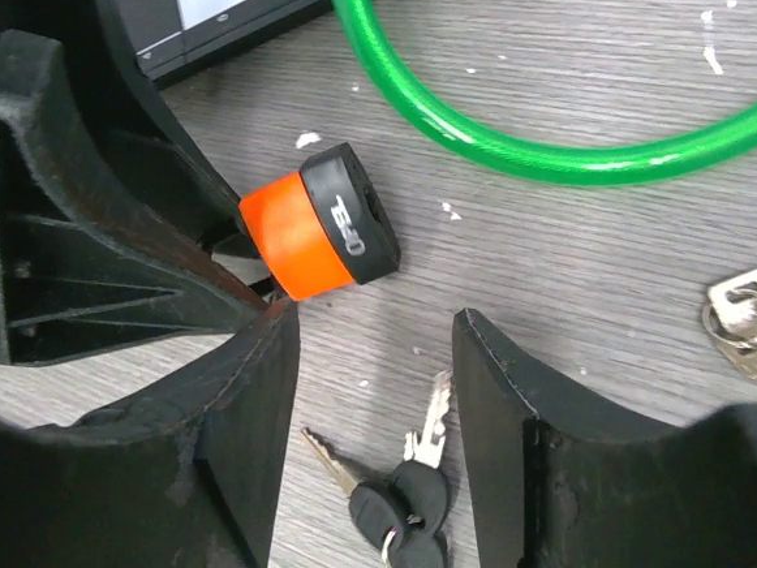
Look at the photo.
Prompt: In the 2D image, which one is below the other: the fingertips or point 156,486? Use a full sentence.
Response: Point 156,486 appears below the fingertips in the 2D image.

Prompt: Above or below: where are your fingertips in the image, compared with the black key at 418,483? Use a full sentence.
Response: In the image, the fingertips are above the black key at 418,483.

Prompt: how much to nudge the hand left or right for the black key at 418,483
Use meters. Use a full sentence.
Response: The sideways correction needed to align the end effector with the black key at 418,483 is 0.014m right.

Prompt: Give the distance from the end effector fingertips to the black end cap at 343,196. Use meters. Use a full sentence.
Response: From the end effector fingertips to the black end cap at 343,196 it is 0.051m.

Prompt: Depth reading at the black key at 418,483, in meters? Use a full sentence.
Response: From the viewpoint of this photo, the black key at 418,483 is 0.188m away.

